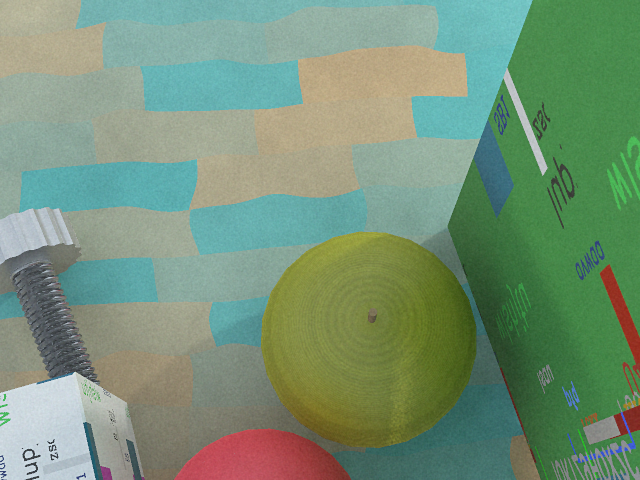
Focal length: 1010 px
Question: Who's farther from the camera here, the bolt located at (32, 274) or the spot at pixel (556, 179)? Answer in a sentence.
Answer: Of the bolt located at (32, 274) and the spot at pixel (556, 179), the one with the larger depth is the bolt located at (32, 274).

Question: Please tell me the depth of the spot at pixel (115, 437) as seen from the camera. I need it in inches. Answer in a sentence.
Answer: The photo places the spot at pixel (115, 437) at a depth of 12.9 inches.

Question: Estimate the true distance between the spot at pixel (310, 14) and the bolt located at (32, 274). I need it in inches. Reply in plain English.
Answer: Straight-line distance, the spot at pixel (310, 14) to the bolt located at (32, 274): 6.0 inches.

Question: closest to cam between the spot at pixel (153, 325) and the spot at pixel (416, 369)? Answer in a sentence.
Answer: When the spot at pixel (153, 325) and the spot at pixel (416, 369) are compared by distance to the camera, the closer is the spot at pixel (416, 369).

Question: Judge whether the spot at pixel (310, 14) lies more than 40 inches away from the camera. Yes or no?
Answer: no

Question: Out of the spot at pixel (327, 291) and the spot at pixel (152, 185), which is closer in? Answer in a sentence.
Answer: For the spot at pixel (327, 291) versus the spot at pixel (152, 185), closer to the camera is the spot at pixel (327, 291).

